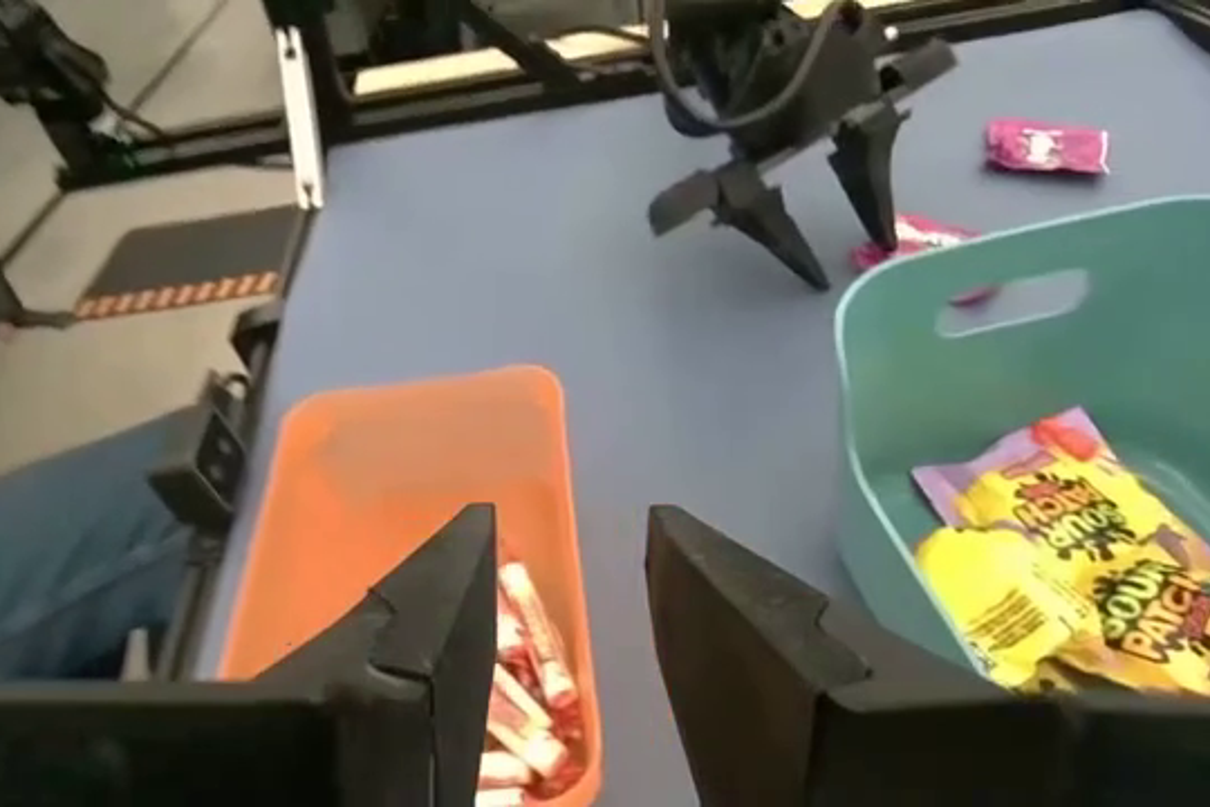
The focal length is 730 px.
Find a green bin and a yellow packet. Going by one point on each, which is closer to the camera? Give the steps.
Green bin: at (1112, 348), depth ≈ 29.3 cm
Yellow packet: at (1022, 617), depth ≈ 24.3 cm
Compare the depths: 24.3 < 29.3
Closer to the camera: yellow packet
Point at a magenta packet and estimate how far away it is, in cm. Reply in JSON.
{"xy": [1027, 144], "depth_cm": 50.4}
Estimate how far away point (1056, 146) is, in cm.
49.7
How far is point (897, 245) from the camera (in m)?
0.447
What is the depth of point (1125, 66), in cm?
57.0
